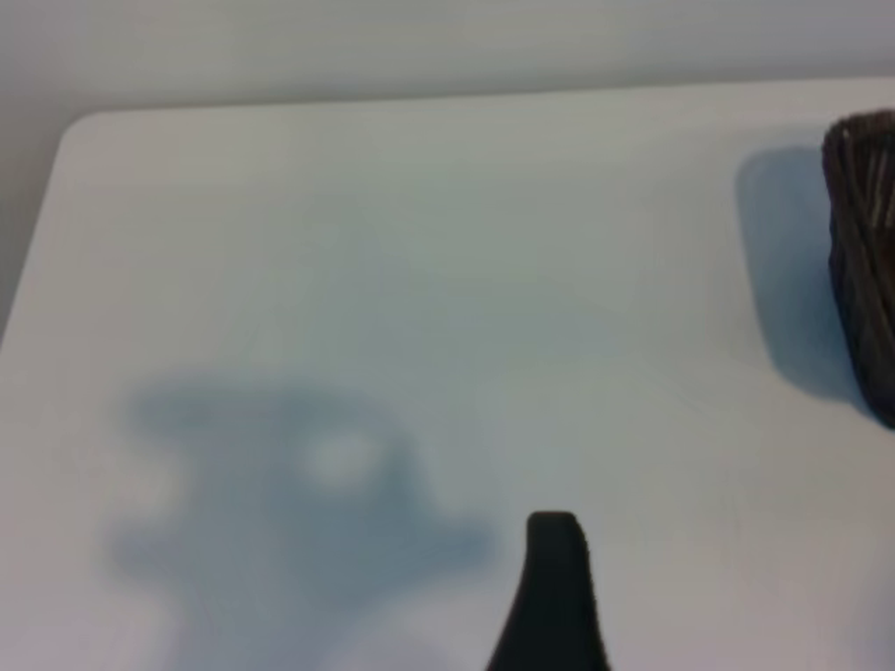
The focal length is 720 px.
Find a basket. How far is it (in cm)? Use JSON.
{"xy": [867, 267], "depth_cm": 44.6}
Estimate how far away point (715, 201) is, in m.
0.551
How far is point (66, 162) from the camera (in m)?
0.594
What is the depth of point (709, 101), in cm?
60.8
